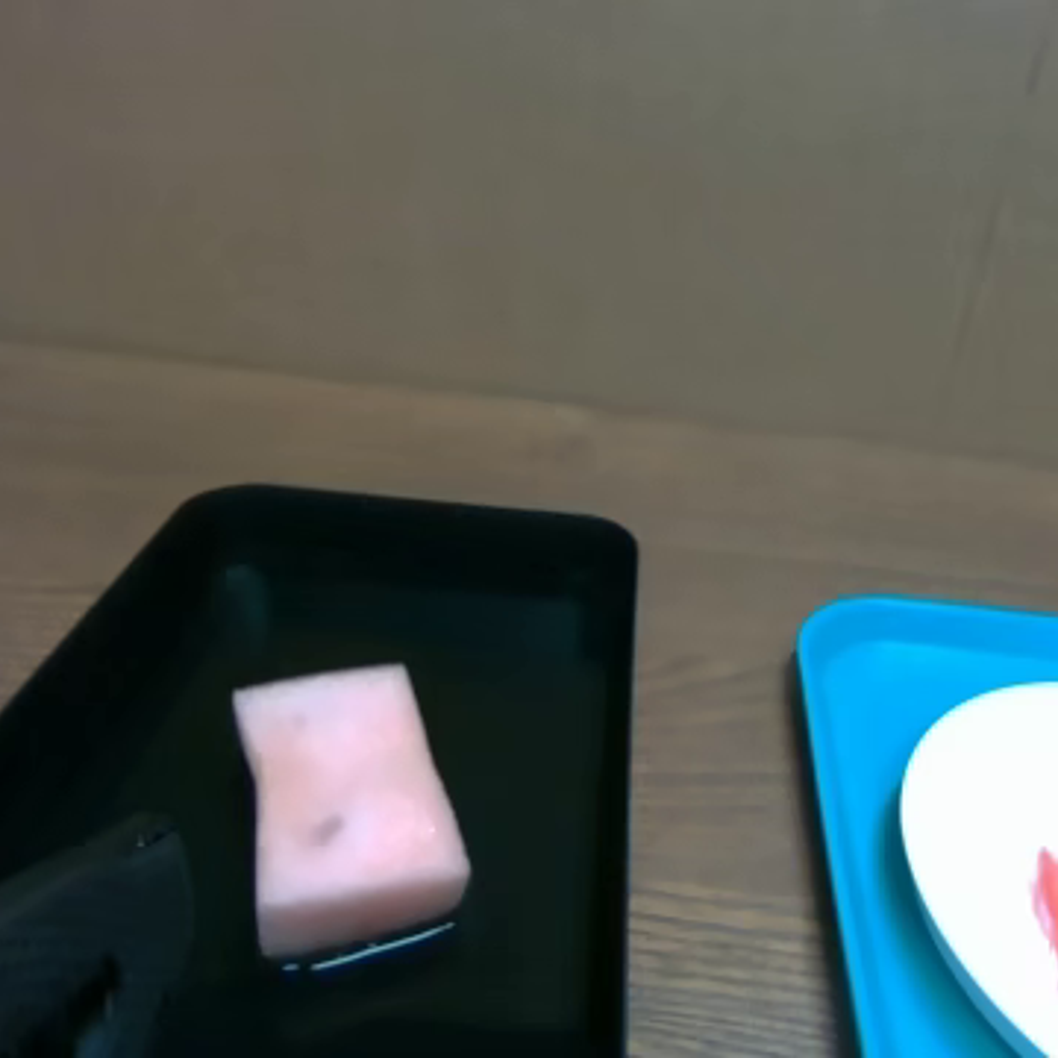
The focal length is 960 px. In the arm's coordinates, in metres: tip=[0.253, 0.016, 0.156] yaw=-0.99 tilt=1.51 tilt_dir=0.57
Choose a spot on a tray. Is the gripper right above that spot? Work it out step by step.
Tray: pixel (841, 765)
Spot straight below the gripper: below the image
Offset right in the image ≈ 0.091 m
Offset up in the image ≈ 0.199 m
Image right, in the arm's axes = (cos(yaw), sin(yaw)) = (cos(-0.99), sin(-0.99)) = (0.549, -0.836)
Image up, in the arm's axes = (-sin(yaw), cos(yaw)) = (0.836, 0.549)
Move = offset right × image right + offset up × image up = 0.091 × (0.549, -0.836) + 0.199 × (0.836, 0.549) = (0.216, 0.033) m
Target = tip + move = (0.253, 0.016) + (0.216, 0.033) = (0.469, 0.049) m
Length of the move = √(0.216² + 0.033²) = 0.219 m
Lined up (within 0.02 m)? 0.219 ≥ 0.02, so no
